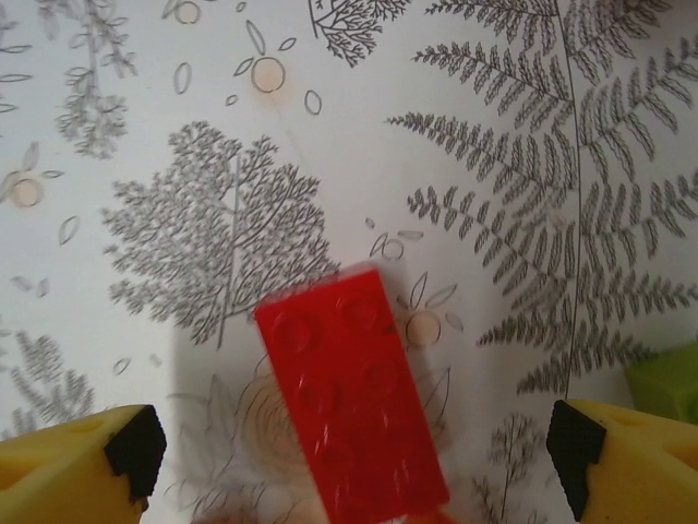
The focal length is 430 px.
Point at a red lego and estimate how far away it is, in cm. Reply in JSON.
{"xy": [354, 403], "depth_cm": 10.4}
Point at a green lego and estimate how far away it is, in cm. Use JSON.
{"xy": [668, 382], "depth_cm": 11.4}
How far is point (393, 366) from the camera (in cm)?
10.3
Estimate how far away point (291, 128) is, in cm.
11.5
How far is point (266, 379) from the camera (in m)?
0.12
